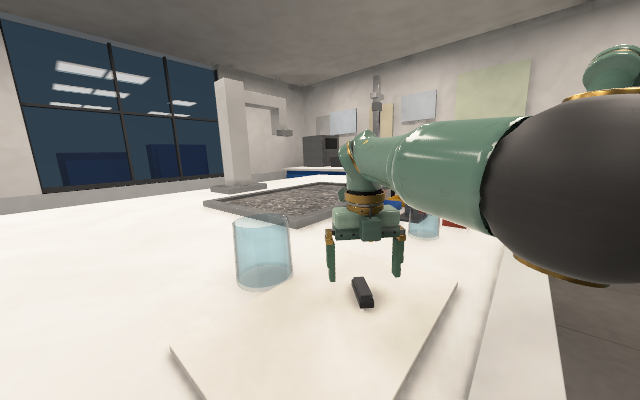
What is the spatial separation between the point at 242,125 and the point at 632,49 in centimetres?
201.7

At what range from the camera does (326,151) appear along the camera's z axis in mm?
5639

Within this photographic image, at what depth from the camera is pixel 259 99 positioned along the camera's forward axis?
6.940 ft

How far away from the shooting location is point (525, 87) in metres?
3.93

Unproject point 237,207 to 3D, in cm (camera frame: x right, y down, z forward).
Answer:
(-42.0, 3.8, 121.3)

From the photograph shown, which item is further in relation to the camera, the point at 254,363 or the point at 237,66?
the point at 237,66

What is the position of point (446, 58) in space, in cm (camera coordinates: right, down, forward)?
(245.7, -274.9, 462.7)

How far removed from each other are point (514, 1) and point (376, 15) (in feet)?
6.21

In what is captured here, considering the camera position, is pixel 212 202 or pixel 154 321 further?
pixel 212 202

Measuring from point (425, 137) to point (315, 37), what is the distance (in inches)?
191.15

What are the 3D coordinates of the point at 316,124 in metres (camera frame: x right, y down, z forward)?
(-0.102, -2.199, 6.937)

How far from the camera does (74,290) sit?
540mm

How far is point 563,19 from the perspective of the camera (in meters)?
3.58

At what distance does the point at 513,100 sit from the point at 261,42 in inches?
176.57

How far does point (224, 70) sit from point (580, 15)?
6.18m

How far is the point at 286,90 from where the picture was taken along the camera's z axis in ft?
21.79

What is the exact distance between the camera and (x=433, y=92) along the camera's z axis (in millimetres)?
4815

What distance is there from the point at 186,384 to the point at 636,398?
1.95m

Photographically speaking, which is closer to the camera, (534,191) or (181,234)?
(534,191)

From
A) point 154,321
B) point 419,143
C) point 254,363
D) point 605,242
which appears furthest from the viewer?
point 154,321

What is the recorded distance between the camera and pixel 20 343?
1.261ft

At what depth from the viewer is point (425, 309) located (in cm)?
41.2

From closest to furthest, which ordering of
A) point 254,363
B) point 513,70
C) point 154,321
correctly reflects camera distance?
point 254,363 < point 154,321 < point 513,70
